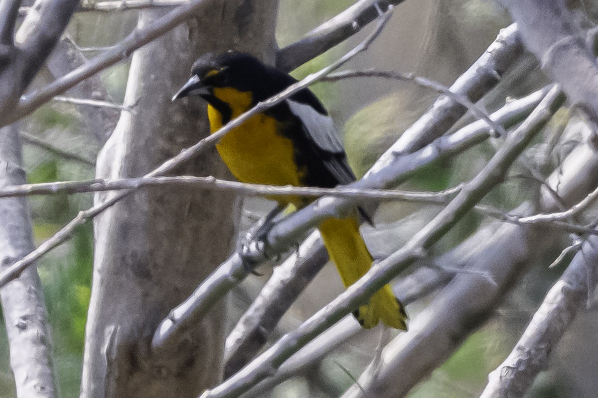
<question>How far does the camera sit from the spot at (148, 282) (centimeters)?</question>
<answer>Roughly 66.7 cm.</answer>
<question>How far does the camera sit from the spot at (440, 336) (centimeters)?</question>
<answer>Roughly 64.8 cm.</answer>
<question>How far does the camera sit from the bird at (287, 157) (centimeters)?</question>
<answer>Roughly 71.1 cm.</answer>
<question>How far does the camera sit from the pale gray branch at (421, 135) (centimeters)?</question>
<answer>Roughly 69.4 cm.</answer>
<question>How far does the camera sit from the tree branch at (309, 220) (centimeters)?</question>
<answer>Roughly 56.0 cm.</answer>
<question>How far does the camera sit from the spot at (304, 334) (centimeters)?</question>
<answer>Roughly 50.6 cm.</answer>
